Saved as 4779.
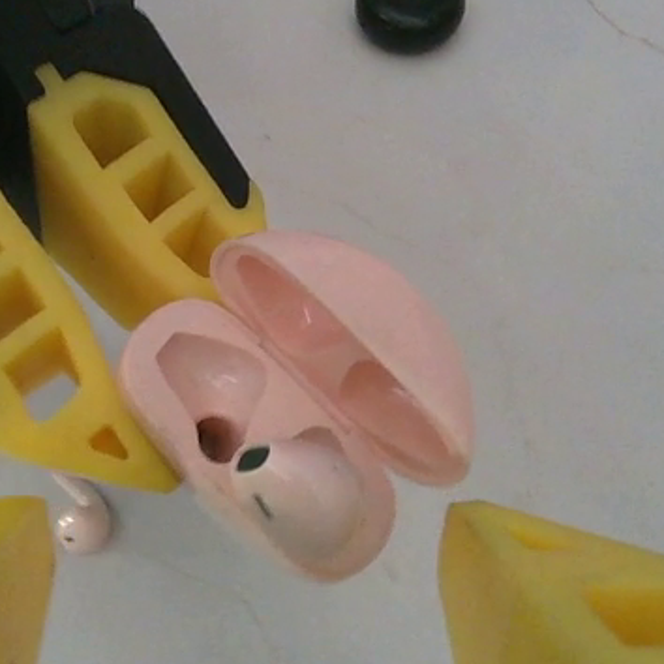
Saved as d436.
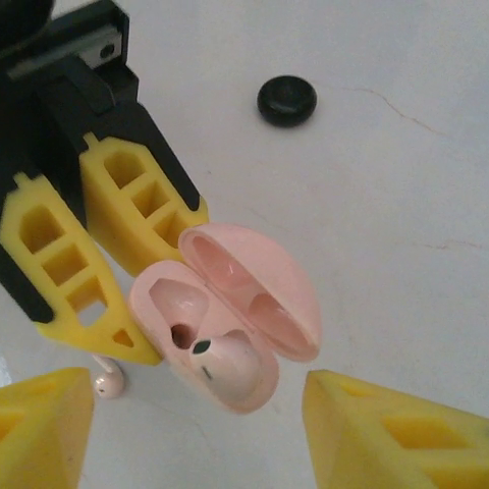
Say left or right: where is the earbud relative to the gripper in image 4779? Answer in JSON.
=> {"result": "left"}
